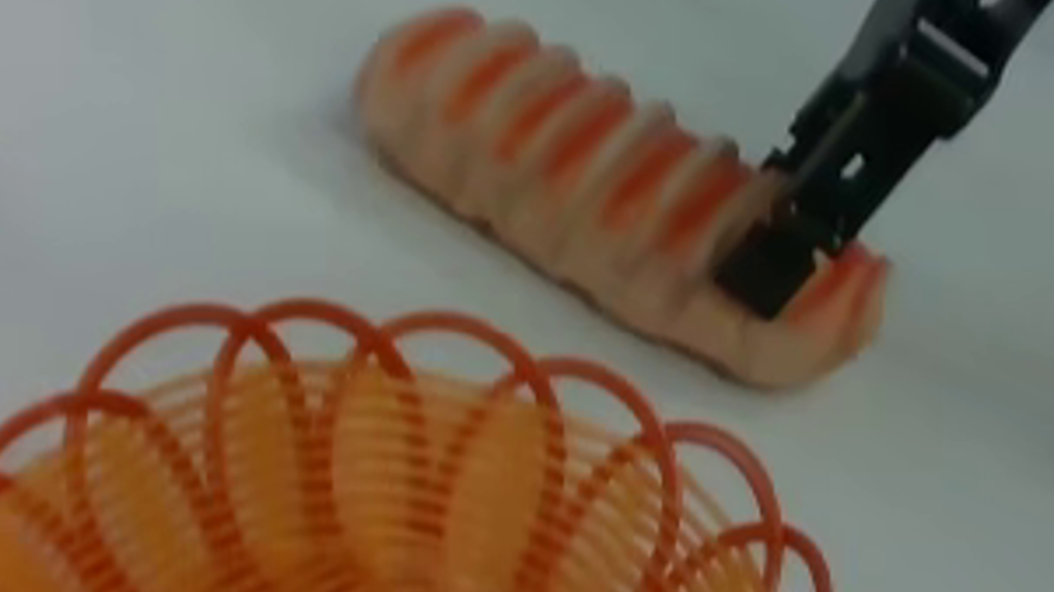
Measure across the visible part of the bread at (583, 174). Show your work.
Actual size ≈ 13.8 cm
Endpoints: (379, 46), (860, 347)
Size in pixels = √((860 − 379)² + (347 − 46)²) = 567 px
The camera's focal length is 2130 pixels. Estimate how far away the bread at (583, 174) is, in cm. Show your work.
Distance = focal length × actual size / size in pixels = 2130 × 13.8 / 567 = 51.8 cm
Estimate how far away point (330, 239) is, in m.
0.50
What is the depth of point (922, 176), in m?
0.64
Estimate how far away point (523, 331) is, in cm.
49.3
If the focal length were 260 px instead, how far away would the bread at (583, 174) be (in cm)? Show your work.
Distance = focal length × actual size / size in pixels = 260 × 13.8 / 567 = 6.3 cm
